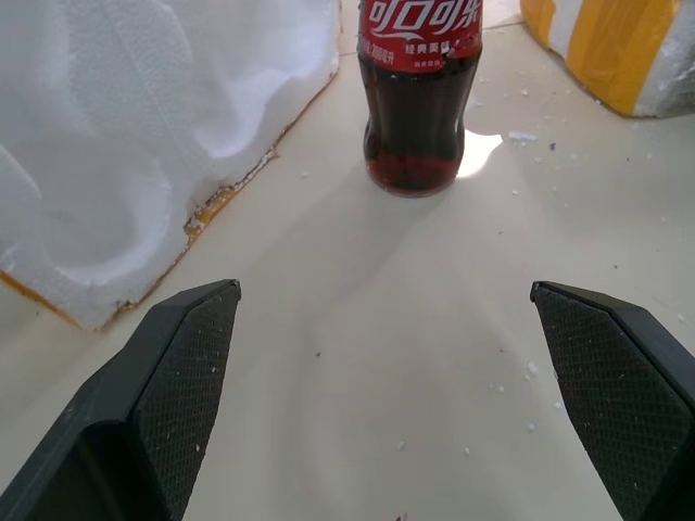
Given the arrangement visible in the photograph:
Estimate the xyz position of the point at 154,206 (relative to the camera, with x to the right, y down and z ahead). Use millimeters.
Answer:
(-99, -28, 221)

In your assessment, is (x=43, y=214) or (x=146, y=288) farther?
(x=146, y=288)

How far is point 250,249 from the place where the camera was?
236mm

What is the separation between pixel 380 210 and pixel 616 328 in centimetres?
17.7

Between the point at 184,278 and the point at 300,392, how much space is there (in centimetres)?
9.4

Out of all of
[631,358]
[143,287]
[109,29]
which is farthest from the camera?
[143,287]

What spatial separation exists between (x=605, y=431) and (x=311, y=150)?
0.238 m

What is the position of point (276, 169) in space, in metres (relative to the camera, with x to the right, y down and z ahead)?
(-0.044, -0.058, 0.272)

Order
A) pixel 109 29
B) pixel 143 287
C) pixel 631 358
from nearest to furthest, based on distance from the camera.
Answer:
pixel 631 358
pixel 109 29
pixel 143 287

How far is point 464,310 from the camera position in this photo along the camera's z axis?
198 mm

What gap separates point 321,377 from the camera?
186 millimetres

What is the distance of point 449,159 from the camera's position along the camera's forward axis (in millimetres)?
230

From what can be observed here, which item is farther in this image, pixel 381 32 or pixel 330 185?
pixel 330 185

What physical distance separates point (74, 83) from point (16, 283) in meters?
0.087

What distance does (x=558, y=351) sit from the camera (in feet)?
0.303

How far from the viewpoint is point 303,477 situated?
164 mm

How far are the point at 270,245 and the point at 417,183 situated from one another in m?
0.087

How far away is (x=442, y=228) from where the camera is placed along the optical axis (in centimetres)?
23.0

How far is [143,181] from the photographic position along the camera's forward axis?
211mm

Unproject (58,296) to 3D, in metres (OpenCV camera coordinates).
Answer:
(-0.133, 0.016, 0.197)

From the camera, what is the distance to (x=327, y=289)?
214 millimetres

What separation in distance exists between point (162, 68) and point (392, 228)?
0.135 m
